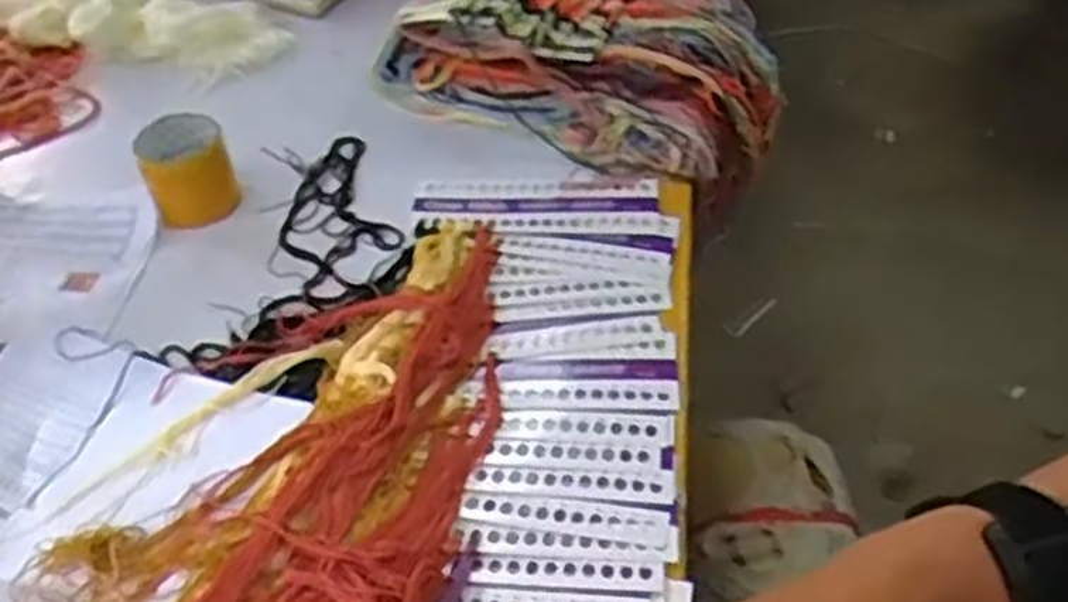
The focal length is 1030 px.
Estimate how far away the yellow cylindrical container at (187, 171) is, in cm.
101.2
